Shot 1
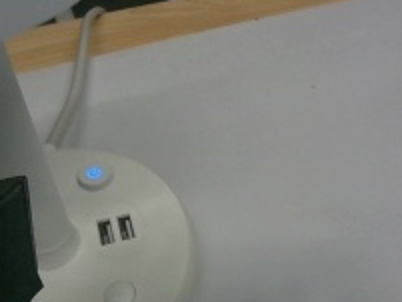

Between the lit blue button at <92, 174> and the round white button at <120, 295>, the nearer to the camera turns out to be the round white button.
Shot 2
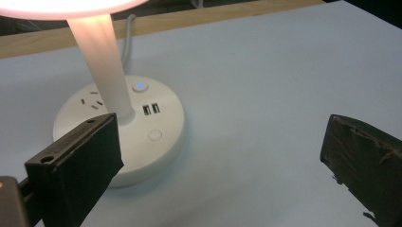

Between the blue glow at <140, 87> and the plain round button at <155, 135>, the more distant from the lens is the blue glow.
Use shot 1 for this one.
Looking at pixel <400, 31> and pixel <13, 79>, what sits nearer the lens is pixel <13, 79>.
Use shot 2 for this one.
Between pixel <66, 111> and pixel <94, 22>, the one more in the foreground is pixel <94, 22>.
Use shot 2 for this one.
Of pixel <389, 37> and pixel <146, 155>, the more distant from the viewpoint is pixel <389, 37>.
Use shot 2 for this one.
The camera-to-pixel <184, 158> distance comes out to 7.9 in.
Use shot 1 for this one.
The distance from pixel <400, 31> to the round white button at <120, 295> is 12.3 in.
